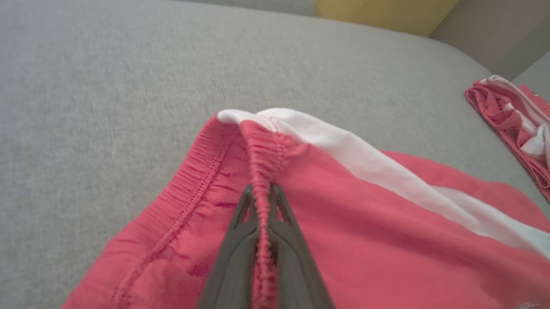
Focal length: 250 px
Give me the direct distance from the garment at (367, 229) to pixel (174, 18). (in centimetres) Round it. About 24 cm apart.
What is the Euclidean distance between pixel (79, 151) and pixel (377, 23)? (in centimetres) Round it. About 60 cm apart.
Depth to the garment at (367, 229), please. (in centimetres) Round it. Maybe 12 cm.
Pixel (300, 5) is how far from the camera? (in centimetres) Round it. 50 cm from the camera.
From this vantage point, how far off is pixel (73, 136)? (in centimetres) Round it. Close to 13 cm.
